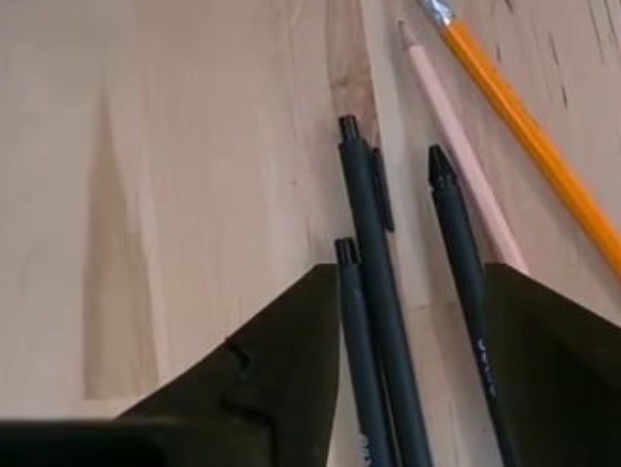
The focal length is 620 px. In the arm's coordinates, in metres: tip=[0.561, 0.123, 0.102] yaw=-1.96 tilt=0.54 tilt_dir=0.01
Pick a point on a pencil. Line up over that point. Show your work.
Pencil: at (616, 249)
Going straight down, the gripper lands at: (460, 277)
Gap right in the image ~ 0.050 m
Gap up in the image ~ 0.010 m
Image right, in the arm's axes = (cos(yaw), sin(yaw)) = (cos(-1.96), sin(-1.96)) = (-0.379, -0.925)
Image up, in the arm's axes = (-sin(yaw), cos(yaw)) = (0.925, -0.379)
Move = gap right * image right + gap up * image up = 0.050 * (-0.379, -0.925) + 0.010 * (0.925, -0.379) = (-0.010, -0.050) m
Target = tip + move = (0.561, 0.123) + (-0.010, -0.050) = (0.551, 0.073) m
Distance to move = sqrt((-0.010)**2 + (-0.050)**2) = 0.051 m
Lined up before moving (within 0.02 m)? 0.051 >= 0.02, so no
